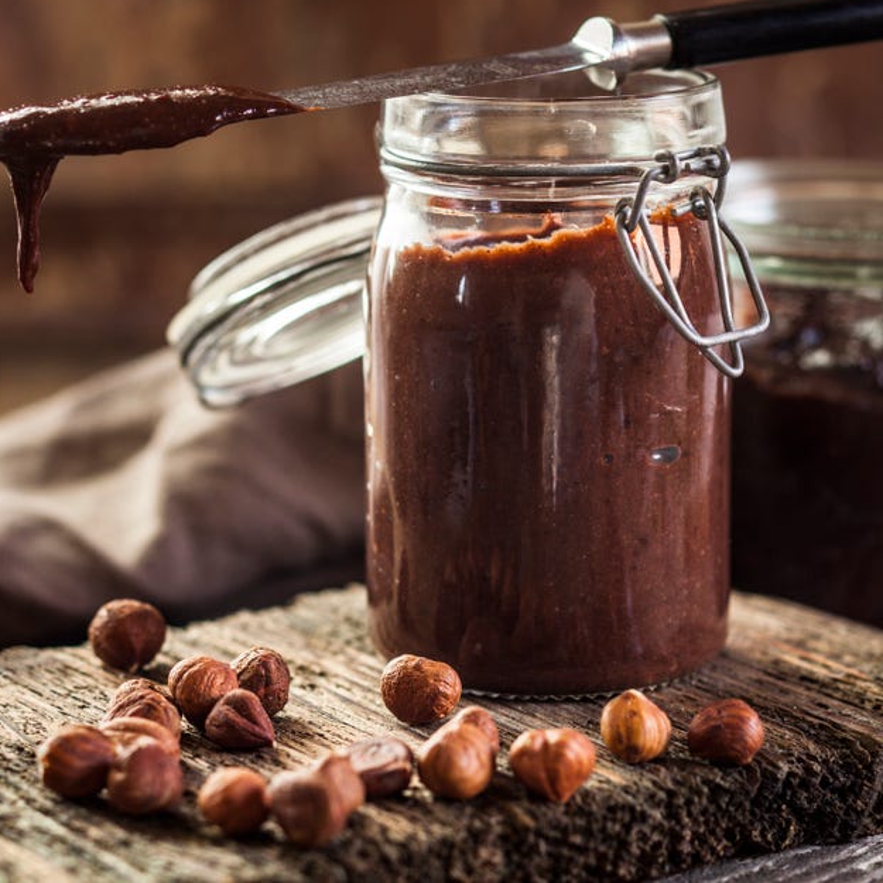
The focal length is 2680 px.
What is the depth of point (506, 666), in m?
0.547
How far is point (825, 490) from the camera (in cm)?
63.6
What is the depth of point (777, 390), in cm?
63.8
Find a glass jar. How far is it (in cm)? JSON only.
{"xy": [517, 373], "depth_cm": 53.1}
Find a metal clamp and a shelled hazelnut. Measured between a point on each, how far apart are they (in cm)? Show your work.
Metal clamp: at (715, 230), depth ≈ 53.8 cm
Shelled hazelnut: at (315, 801), depth ≈ 47.5 cm
Offset in the image plane ≈ 13.1 cm
Depth offset = 53.8 − 47.5 = 6.3 cm
Straight-line distance = √(offset in the image plane² + depth offset²) = √(13.1² + 6.3²) = 14.5 cm
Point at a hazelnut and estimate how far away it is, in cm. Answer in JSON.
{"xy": [553, 762], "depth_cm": 49.6}
